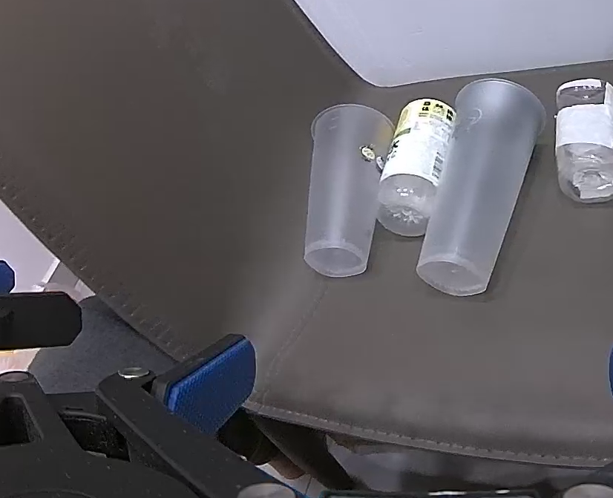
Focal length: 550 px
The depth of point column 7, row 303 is 16.3 centimetres.
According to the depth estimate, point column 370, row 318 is 45.0 centimetres from the camera.
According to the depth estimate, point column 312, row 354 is 45.1 centimetres from the camera.
